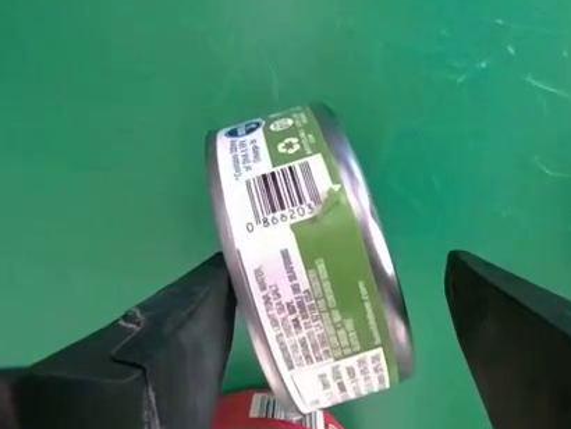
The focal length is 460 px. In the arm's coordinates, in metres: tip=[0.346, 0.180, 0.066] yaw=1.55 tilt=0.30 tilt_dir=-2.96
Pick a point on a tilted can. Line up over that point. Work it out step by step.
Tilted can: at (305, 263)
Going straight down, the gripper lands at: (353, 274)
Offset right in the picture ≈ -0.010 m
Offset up in the picture ≈ 0.007 m
Picture right, in the arm's axes = (cos(yaw), sin(yaw)) = (cos(1.55), sin(1.55)) = (0.021, 1.000)
Picture up, in the arm's axes = (-sin(yaw), cos(yaw)) = (-1.000, 0.021)
Move = offset right * picture right + offset up * picture up = -0.010 * (0.021, 1.000) + 0.007 * (-1.000, 0.021) = (-0.007, -0.010) m
Target = tip + move = (0.346, 0.180) + (-0.007, -0.010) = (0.339, 0.170) m
Length of the move = sqrt((-0.007)^2 + (-0.010)^2) = 0.012 m
Lined up already (within 0.02 m)? 0.012 < 0.02, so yes
